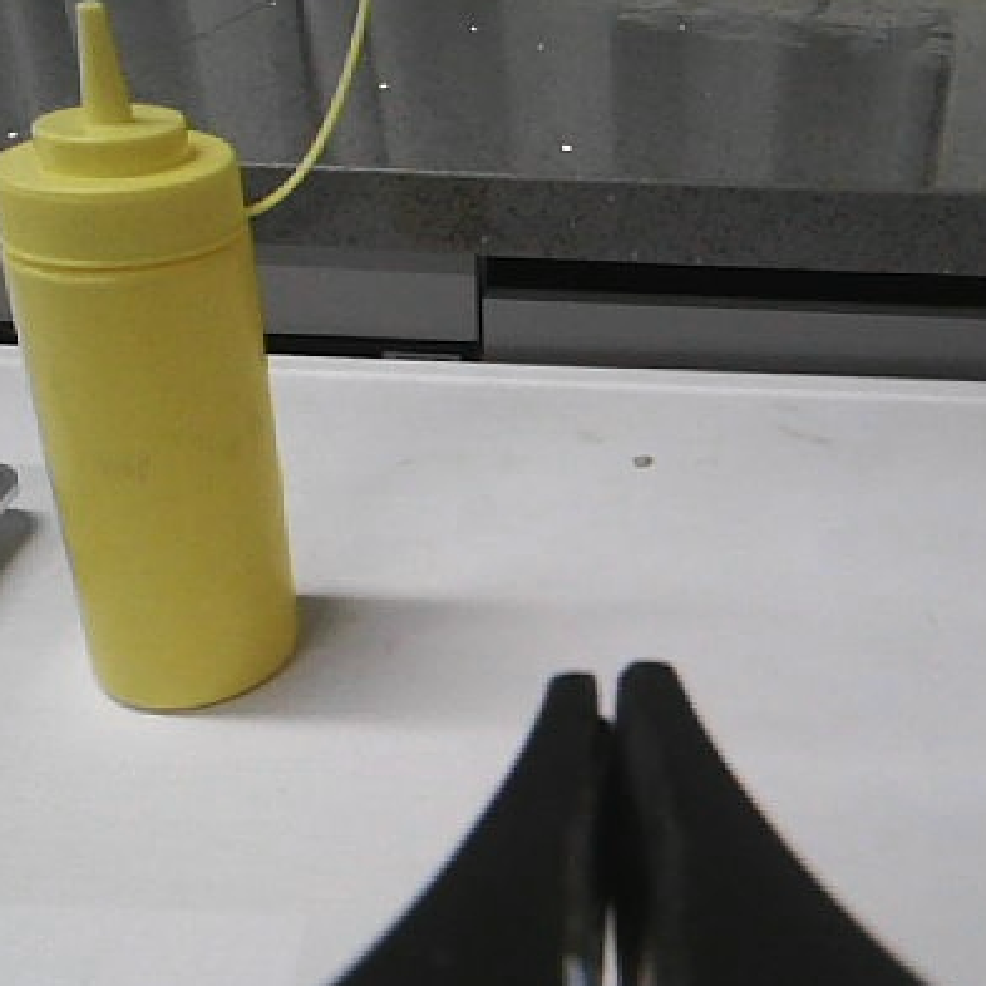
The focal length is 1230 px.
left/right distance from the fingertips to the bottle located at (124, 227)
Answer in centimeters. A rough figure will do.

12 centimeters to the left to line up with the bottle located at (124, 227).

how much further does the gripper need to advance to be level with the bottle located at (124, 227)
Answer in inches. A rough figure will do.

About 8 inches.

